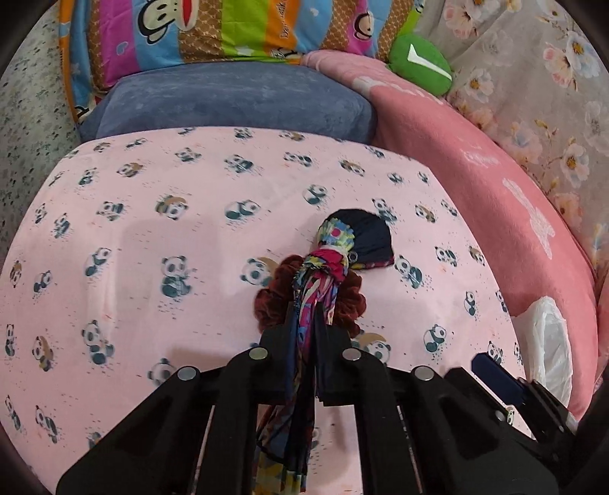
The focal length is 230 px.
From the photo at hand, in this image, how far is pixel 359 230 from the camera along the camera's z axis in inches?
6.97

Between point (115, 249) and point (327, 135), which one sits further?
point (327, 135)

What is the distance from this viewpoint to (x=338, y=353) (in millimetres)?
80

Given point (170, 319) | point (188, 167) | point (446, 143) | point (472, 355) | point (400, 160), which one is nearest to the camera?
point (170, 319)

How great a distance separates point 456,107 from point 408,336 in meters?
1.236

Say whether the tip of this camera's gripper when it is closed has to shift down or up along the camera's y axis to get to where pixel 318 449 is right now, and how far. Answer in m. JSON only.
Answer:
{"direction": "down", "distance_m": 0.101}

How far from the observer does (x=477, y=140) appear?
0.561 meters

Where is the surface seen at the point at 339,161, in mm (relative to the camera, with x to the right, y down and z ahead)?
(47, -117, 303)

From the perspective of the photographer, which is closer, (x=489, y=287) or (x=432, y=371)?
(x=432, y=371)

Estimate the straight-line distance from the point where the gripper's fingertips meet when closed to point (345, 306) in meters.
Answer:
0.037

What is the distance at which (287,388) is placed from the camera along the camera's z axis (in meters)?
0.065

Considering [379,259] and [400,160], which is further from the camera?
[400,160]

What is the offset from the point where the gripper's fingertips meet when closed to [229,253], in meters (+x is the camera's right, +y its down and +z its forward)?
(-0.062, -0.030, 0.054)

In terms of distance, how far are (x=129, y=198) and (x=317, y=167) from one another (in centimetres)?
22.4

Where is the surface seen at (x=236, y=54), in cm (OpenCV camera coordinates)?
(-23.3, -65.3, 56.8)

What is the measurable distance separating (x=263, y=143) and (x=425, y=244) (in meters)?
0.241

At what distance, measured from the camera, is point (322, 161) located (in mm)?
292

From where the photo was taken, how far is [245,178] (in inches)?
9.39

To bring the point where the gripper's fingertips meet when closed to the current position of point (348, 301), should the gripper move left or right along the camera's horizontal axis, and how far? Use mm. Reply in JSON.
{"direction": "right", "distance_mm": 30}

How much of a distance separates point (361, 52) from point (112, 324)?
1.183 metres

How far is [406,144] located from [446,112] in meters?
0.347

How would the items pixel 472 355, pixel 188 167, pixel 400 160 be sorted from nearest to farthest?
pixel 472 355
pixel 188 167
pixel 400 160

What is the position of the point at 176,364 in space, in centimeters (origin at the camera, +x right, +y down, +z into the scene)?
(-8.7, 7.9, 12.6)

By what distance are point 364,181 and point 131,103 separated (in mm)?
482

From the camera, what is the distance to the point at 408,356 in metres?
0.168

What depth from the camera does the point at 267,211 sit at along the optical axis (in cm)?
22.0

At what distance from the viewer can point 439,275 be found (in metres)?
0.229
